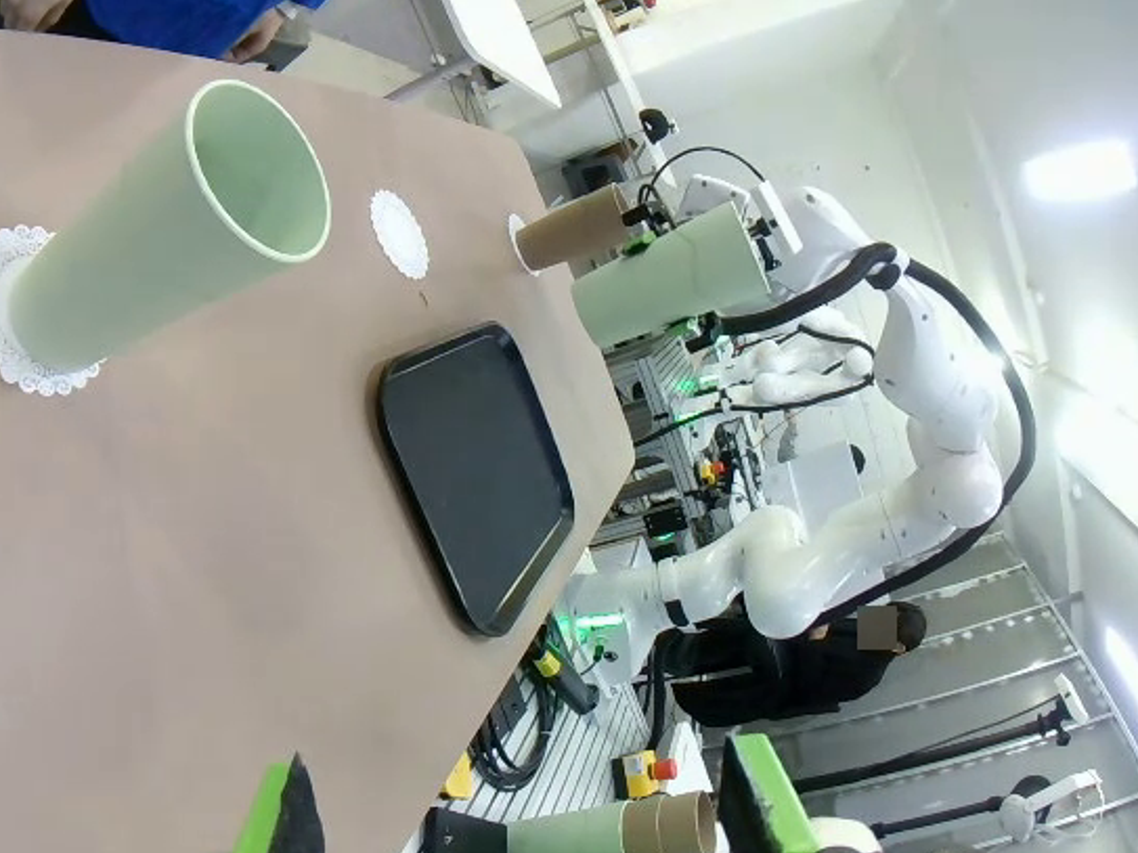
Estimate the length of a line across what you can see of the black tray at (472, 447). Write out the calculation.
Real size ≈ 26.8 cm
Edge pixels: (433, 349), (529, 590)
Size in the image = √((529 − 433)² + (590 − 349)²) = 259 px
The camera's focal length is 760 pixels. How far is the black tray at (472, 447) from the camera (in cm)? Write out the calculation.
Depth = focal length × real size ÷ size in the image = 760 × 26.8 ÷ 259 = 78.6 cm
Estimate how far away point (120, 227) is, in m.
0.260
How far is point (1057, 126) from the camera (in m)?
2.628
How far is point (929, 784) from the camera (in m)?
2.956
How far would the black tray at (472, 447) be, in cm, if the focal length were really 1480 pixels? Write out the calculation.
Depth = focal length × real size ÷ size in the image = 1480 × 26.8 ÷ 259 = 153.1 cm
